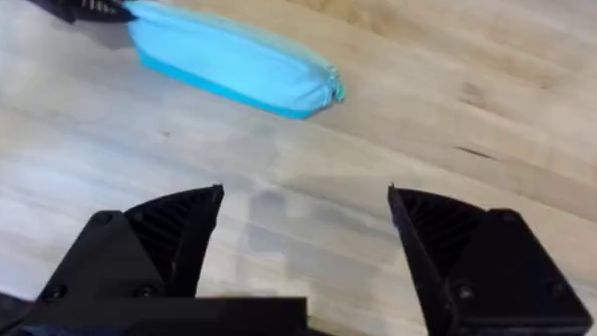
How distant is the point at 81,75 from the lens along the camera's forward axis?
44.3 centimetres

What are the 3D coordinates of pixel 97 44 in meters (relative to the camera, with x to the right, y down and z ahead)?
(-0.243, -0.149, 0.445)

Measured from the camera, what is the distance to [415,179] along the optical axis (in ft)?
1.535

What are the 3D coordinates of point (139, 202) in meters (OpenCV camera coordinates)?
(-0.191, 0.041, 0.446)

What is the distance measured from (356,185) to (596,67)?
0.364 metres

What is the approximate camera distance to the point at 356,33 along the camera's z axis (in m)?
0.467

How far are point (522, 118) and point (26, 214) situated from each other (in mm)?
626

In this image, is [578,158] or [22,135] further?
[578,158]

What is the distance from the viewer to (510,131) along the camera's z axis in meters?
0.477

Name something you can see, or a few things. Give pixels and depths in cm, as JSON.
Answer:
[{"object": "bag", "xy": [231, 60], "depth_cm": 38.3}]

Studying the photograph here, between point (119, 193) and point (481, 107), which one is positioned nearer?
point (119, 193)

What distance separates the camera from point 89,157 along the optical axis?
17.39 inches

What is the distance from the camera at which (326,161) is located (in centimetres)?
46.1

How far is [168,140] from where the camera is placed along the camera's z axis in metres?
0.449

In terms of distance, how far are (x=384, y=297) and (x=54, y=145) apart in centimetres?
43.9

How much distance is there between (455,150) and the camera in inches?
18.58

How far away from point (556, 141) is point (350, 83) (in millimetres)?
283
